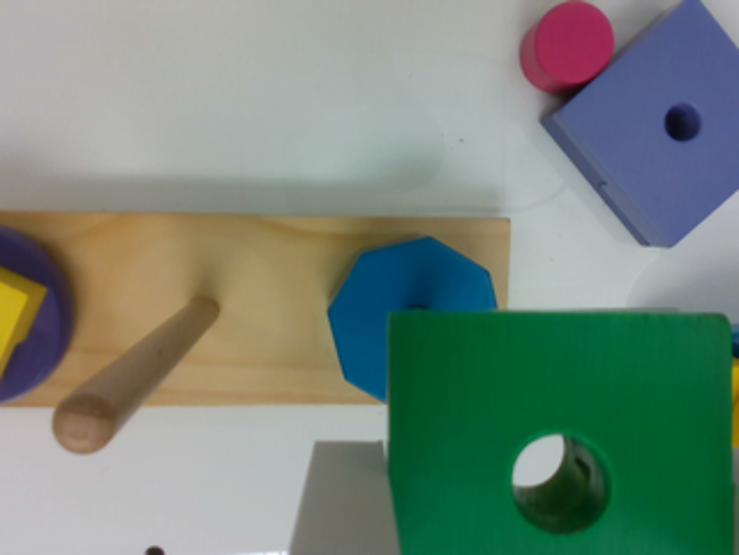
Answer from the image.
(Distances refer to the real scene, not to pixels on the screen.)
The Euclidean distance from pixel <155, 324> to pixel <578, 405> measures 0.243 meters.
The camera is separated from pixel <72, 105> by 0.316 meters.
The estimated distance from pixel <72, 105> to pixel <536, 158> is 0.211 meters.
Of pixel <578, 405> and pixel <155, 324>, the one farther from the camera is pixel <155, 324>.
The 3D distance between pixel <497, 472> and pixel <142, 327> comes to 0.239 meters.
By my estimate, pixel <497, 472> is 0.103 meters from the camera.
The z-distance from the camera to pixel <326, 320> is 0.316 meters.
